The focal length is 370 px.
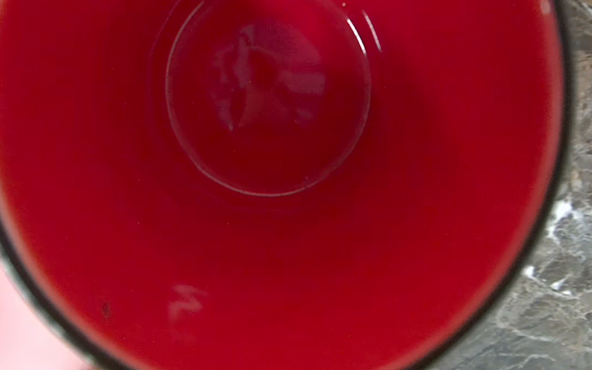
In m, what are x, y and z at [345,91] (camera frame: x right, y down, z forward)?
(0.018, -0.033, 0.133)

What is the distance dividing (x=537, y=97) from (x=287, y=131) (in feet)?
0.280

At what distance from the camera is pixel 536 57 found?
0.202ft

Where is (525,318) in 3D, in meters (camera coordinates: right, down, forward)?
(0.134, 0.071, 0.233)

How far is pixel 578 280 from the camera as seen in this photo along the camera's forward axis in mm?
231

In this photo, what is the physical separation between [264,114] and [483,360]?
19.8 centimetres

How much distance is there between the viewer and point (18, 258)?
0.054 metres

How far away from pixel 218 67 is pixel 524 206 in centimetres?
10.1

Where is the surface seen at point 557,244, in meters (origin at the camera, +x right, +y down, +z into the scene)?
(0.149, 0.030, 0.222)

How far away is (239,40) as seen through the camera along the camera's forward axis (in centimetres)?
12.6

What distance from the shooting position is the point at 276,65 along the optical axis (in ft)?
0.426

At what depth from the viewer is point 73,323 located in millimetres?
58

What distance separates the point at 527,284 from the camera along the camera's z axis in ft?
0.742

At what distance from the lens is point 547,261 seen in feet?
0.735

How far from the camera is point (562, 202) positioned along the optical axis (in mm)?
215
